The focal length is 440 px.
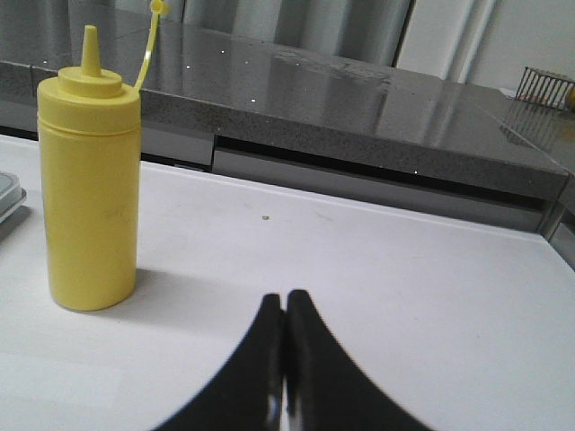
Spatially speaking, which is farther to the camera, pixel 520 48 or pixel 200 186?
pixel 520 48

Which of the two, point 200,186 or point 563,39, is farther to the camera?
point 563,39

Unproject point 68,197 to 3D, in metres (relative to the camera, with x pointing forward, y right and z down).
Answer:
(0.288, -0.140, -0.005)

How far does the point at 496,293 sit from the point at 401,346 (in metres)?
0.16

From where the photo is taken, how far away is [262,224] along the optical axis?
0.50 metres

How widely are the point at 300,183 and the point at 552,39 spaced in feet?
2.90

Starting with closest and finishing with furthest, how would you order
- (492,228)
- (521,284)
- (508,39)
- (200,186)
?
(521,284)
(200,186)
(492,228)
(508,39)

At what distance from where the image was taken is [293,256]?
1.498ft

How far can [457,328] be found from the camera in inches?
15.89

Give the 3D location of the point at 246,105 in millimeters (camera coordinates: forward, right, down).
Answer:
(565, -49, -127)

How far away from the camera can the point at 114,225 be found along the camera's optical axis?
0.31 m

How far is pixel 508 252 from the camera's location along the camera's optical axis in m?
0.55

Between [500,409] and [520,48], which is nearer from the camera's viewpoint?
[500,409]

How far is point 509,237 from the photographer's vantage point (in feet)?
1.94

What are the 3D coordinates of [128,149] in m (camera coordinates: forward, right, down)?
(0.294, -0.103, -0.037)

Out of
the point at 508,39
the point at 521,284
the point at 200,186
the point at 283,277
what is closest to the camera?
the point at 283,277

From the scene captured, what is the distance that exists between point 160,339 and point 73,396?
68mm

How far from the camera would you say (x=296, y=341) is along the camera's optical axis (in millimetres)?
88

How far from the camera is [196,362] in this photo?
31.4cm

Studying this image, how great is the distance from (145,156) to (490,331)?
17.96 inches

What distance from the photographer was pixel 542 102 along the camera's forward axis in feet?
3.44

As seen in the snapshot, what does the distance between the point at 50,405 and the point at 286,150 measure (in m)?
0.40

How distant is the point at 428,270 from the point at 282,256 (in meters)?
0.16
